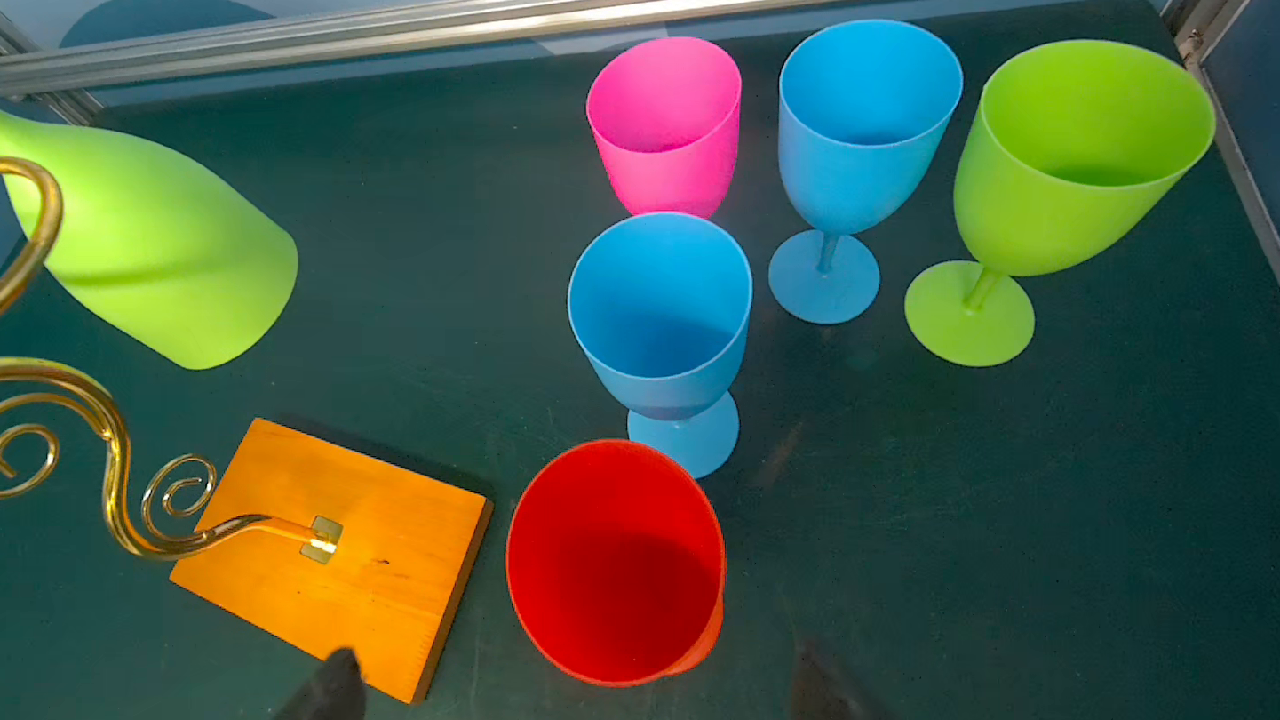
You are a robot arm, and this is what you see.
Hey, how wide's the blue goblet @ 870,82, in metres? Close to 0.074 m.
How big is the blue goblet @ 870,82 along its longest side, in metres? I'd say 0.180 m.
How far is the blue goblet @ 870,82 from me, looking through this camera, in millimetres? It's about 336 mm away.
